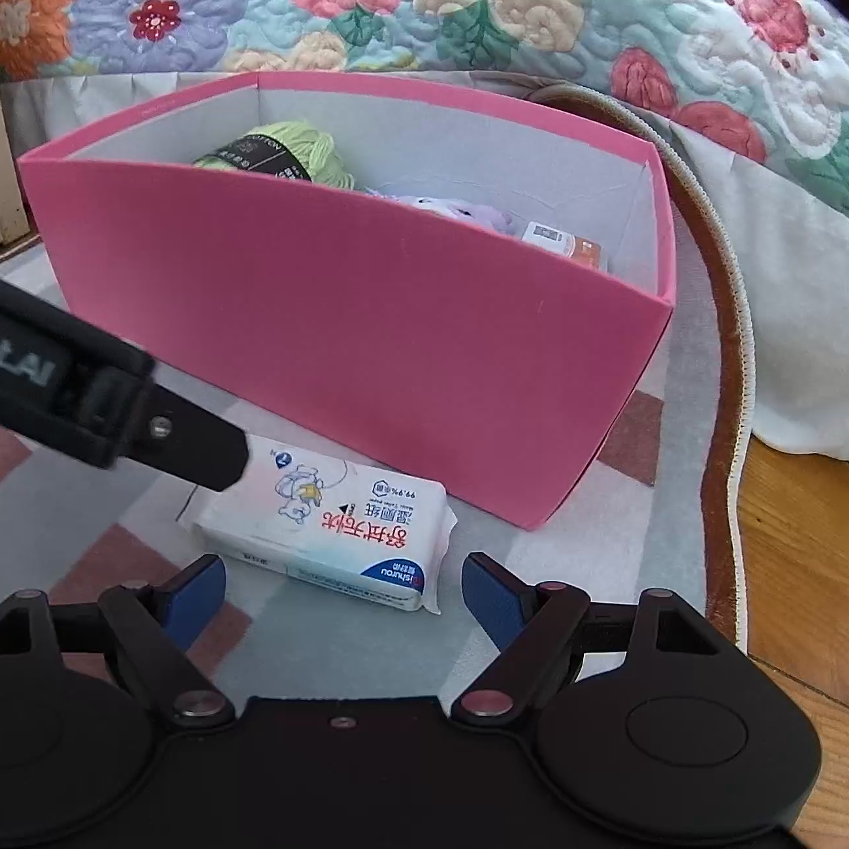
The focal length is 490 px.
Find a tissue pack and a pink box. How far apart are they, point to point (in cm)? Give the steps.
Tissue pack: at (342, 526), depth ~ 14.4 cm
Pink box: at (477, 360), depth ~ 12.7 cm
Gap across the image ~ 5.9 cm
Depth gap = 14.4 - 12.7 = 1.7 cm
Total distance = sqrt(gap across the image**2 + depth gap**2) = sqrt(5.9**2 + 1.7**2) = 6.1 cm
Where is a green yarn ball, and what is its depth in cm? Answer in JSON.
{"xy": [313, 148], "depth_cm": 23.8}
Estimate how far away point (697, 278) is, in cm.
19.2
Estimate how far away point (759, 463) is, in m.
0.190
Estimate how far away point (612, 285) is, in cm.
9.0
